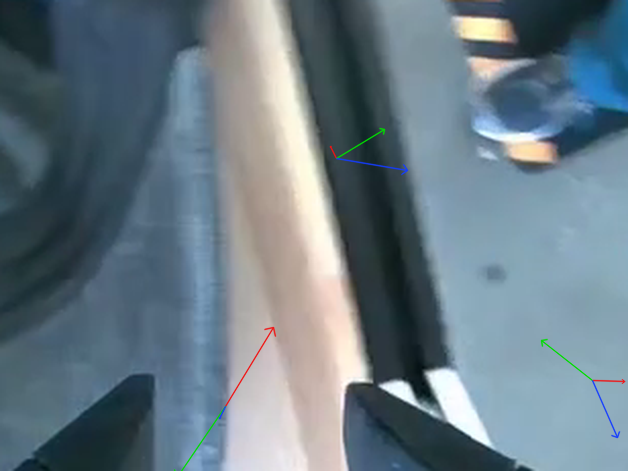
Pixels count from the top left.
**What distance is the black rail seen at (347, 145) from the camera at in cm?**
18.8cm

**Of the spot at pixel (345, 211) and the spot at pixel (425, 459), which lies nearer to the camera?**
The spot at pixel (425, 459)

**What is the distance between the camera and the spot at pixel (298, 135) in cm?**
18.4cm

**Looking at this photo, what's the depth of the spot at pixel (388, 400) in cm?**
9.9cm

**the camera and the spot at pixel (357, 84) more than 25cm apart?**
No

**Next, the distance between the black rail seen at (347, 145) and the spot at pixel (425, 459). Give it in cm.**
12.0cm

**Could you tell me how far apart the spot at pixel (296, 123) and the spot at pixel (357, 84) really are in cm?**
2.0cm

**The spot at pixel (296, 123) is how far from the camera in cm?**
18.4cm

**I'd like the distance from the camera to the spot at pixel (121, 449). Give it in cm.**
7.4cm

